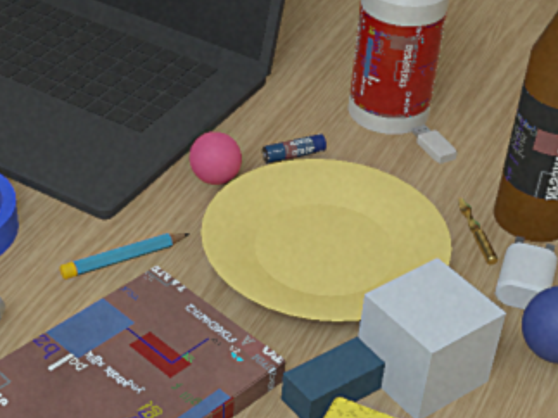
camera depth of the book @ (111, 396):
725 millimetres
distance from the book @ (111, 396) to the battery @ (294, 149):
297 millimetres
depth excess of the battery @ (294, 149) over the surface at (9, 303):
137 millimetres
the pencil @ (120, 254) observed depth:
843 millimetres
